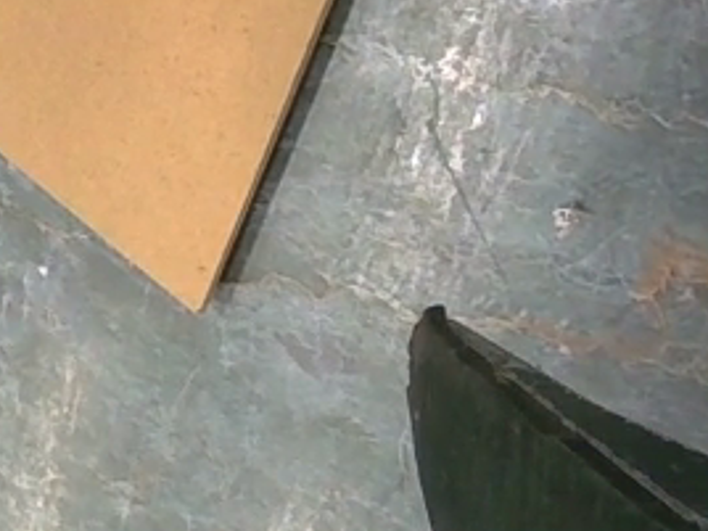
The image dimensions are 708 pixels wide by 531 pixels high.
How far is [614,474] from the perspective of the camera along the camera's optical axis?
0.324ft

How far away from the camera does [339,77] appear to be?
0.218 meters

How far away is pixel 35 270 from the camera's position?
0.909 ft

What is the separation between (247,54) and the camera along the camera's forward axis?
222 mm

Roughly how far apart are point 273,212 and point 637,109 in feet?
0.247

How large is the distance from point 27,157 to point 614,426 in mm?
185

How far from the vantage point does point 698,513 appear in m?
0.091

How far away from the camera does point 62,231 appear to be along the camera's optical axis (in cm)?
26.9

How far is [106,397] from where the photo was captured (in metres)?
0.274

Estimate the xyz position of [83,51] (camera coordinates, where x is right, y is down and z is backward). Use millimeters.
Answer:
(-60, -47, -246)

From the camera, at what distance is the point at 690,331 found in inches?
7.70

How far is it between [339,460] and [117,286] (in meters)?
0.066

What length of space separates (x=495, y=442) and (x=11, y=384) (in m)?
0.202

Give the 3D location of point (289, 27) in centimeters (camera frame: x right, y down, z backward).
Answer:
(-1.3, -4.5, -21.6)

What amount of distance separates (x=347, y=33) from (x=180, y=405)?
0.096 metres

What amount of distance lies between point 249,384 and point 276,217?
0.039 metres

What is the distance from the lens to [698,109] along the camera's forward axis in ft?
0.611

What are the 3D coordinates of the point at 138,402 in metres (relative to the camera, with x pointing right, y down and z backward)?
(-0.051, 0.033, -0.269)
